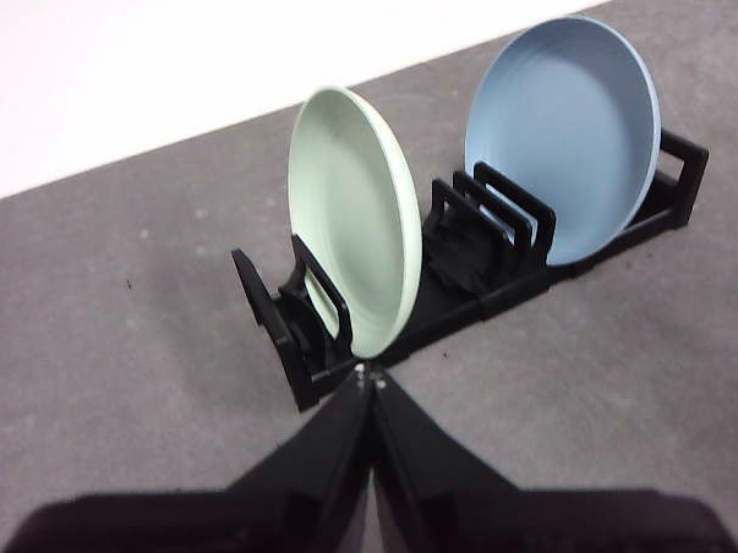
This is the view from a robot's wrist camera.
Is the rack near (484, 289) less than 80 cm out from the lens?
Yes

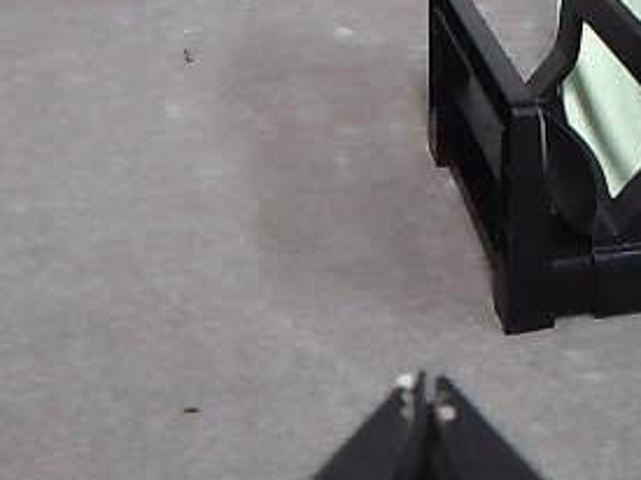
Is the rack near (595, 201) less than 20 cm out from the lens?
No

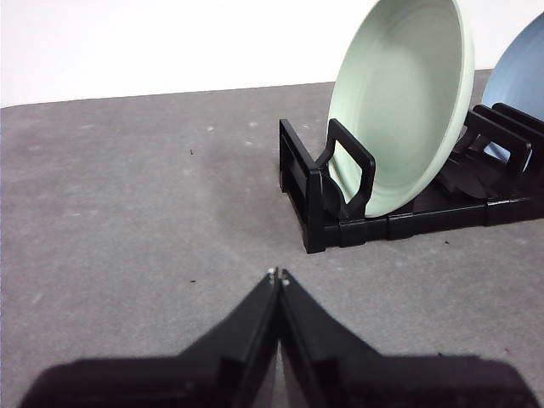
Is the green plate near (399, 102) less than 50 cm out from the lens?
Yes

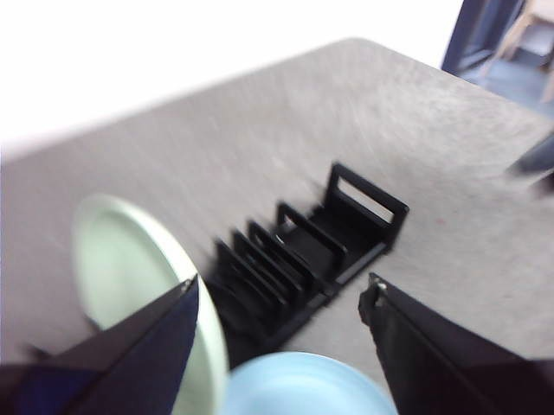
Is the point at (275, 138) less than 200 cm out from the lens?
Yes

